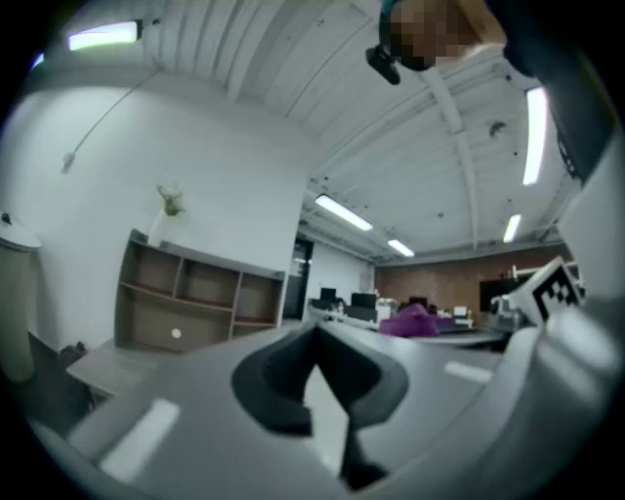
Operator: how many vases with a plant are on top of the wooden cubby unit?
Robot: Just one.
Operator: Guess how far the spot at (195, 302) is from the lens. (in metres)
Robot: 0.59
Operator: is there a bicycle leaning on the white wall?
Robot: No, there's no bicycle there.
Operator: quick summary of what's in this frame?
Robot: A fisheye view of an office with a gripper over a grey table, a cubby unit by a white wall, desks with monitors further back, and someone partly visible at the upper right.
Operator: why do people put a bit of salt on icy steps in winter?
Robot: Salt lowers the freezing point of water, so the ice melts and the steps get less slippery.
Operator: What depth would a depth sensor at the camera report for the surface at (373, 142)? (in metres)
Robot: 1.37
